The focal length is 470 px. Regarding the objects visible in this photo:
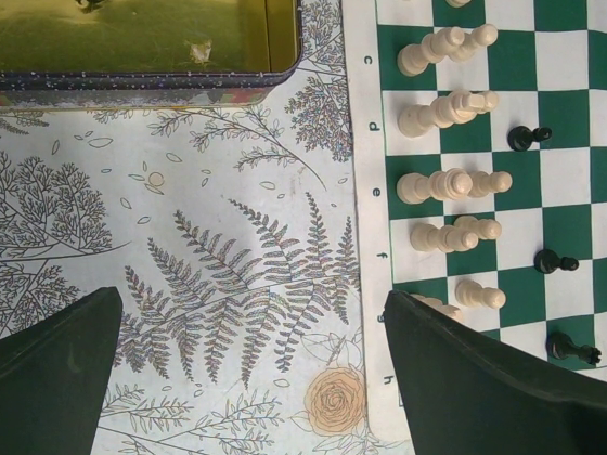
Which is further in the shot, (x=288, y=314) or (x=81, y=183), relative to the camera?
(x=288, y=314)

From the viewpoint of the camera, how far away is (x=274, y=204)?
25.2cm

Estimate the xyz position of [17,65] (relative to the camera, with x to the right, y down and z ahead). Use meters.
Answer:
(-0.132, -0.075, 0.204)

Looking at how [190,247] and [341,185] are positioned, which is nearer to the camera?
[190,247]

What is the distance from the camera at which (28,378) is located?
0.083 metres

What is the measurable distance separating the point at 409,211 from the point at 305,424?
13.6cm

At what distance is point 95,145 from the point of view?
22.0cm

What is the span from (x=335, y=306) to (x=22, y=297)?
16.2 centimetres

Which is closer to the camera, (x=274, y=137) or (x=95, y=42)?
(x=95, y=42)

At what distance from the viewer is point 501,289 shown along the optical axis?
302mm

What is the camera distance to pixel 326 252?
263 millimetres

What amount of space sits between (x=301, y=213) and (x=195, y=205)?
58 mm

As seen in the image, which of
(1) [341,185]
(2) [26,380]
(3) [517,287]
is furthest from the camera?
(3) [517,287]

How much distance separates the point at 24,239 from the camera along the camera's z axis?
0.687 feet

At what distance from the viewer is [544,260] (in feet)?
1.012

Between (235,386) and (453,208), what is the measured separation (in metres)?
0.165

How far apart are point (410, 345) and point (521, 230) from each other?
0.214 metres

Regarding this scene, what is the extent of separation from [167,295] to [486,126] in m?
0.214

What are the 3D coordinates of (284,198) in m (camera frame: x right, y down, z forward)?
(-0.011, -0.015, 0.254)

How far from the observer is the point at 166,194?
232 millimetres

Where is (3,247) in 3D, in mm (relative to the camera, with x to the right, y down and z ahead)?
(-141, 9, 206)

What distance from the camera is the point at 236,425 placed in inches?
9.70

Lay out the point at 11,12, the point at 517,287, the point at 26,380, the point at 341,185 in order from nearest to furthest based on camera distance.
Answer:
the point at 26,380 → the point at 11,12 → the point at 341,185 → the point at 517,287
